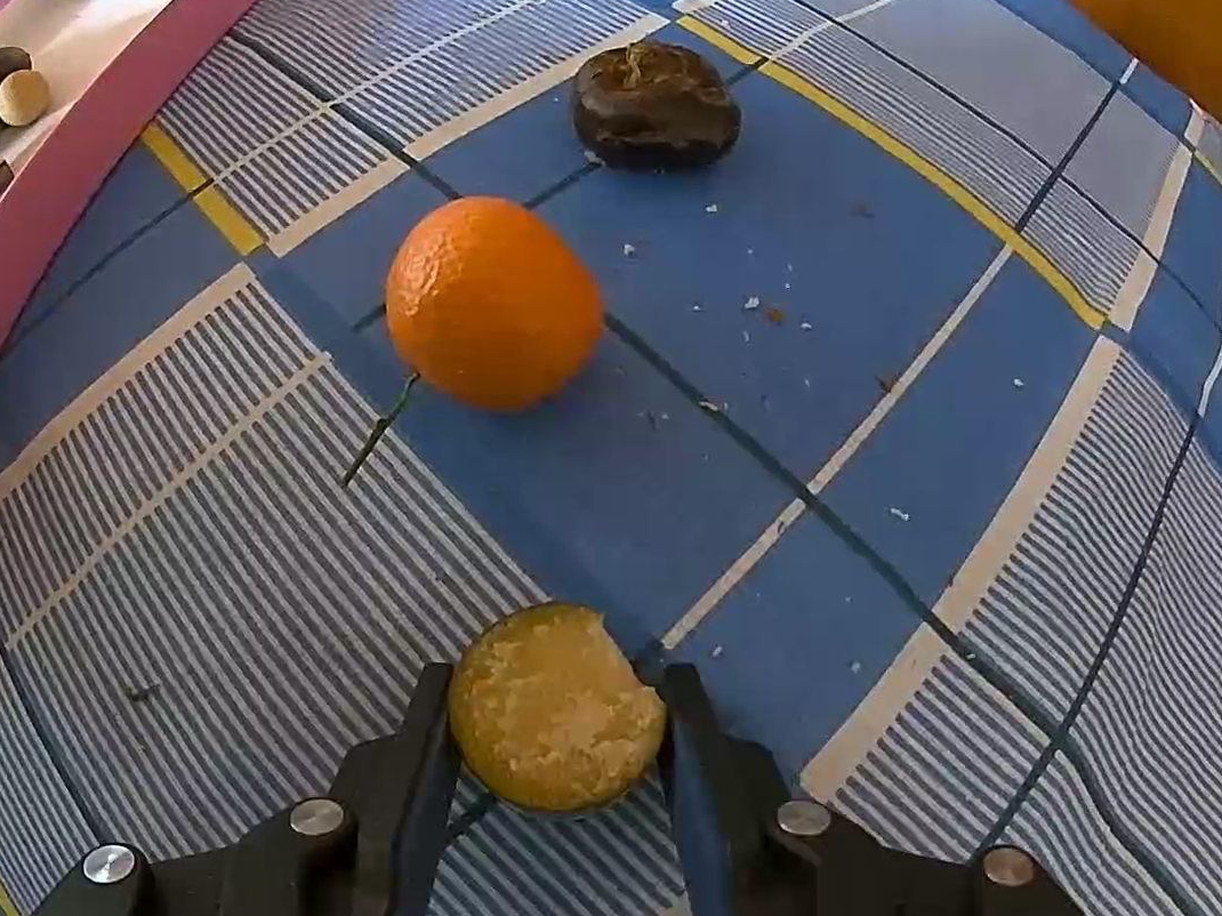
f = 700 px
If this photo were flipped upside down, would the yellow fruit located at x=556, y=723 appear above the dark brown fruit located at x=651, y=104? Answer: yes
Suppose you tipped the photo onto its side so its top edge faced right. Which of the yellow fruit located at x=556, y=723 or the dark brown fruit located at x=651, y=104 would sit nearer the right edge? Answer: the dark brown fruit
